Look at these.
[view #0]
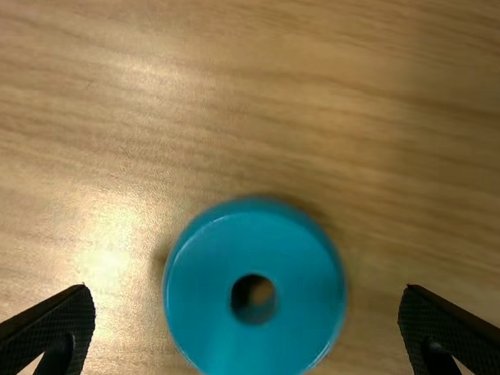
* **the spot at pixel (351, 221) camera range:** 0.117 m.
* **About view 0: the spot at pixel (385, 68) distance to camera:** 0.116 m.
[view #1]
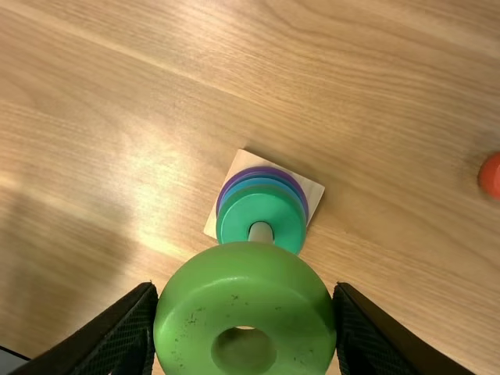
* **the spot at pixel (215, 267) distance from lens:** 0.082 m.
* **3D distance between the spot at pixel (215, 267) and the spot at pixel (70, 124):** 0.279 m.
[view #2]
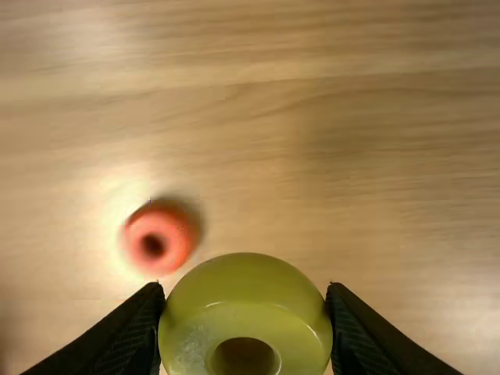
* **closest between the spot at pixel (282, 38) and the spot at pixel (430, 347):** The spot at pixel (282, 38).
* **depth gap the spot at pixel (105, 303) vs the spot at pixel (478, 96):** 0.044 m.
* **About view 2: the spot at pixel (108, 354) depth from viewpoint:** 0.060 m.
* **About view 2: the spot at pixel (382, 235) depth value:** 0.188 m.
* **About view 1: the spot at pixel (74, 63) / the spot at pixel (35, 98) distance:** 0.052 m.
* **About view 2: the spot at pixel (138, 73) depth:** 0.172 m.
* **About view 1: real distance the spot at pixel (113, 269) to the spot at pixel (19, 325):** 0.129 m.
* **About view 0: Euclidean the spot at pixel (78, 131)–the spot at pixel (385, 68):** 0.117 m.
